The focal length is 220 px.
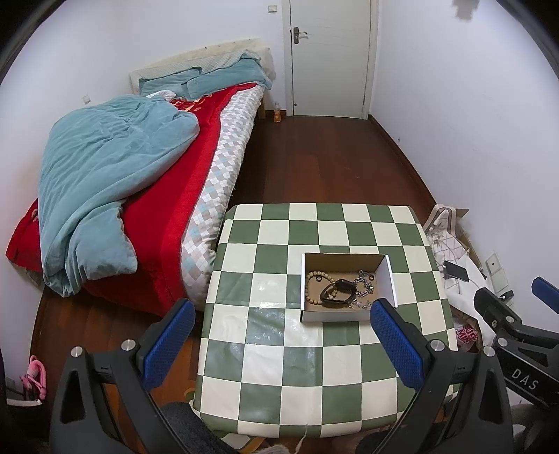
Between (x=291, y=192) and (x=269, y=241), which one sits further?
(x=291, y=192)

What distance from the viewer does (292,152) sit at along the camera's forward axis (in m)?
1.594

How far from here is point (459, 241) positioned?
2.588 ft

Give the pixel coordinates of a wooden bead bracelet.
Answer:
(312, 293)

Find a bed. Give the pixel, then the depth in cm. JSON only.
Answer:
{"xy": [140, 196], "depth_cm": 56.7}

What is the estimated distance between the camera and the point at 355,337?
1.216 ft

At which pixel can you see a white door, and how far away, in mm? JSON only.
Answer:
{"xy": [330, 56], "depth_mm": 1502}

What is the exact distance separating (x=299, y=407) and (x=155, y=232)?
0.511 metres

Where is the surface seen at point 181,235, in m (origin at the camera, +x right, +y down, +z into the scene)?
(-0.248, -0.003, 0.494)

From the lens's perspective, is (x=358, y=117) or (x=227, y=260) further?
(x=358, y=117)

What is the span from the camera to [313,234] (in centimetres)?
53.0

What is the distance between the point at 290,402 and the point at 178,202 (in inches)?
21.97

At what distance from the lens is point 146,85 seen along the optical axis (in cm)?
151.2

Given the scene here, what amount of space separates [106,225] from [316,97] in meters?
2.237

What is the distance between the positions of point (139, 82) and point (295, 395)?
278.7 cm

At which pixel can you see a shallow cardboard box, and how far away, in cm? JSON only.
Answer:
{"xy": [387, 276], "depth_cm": 38.3}

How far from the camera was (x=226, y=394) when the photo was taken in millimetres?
308

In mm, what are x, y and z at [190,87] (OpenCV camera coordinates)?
(-802, -1328, 1436)

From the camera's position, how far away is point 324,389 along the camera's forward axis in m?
0.311

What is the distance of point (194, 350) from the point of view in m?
0.762

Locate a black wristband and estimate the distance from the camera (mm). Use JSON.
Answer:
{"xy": [341, 287], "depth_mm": 428}

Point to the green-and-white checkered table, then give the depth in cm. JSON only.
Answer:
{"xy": [280, 366], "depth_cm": 34.4}

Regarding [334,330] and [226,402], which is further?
[334,330]
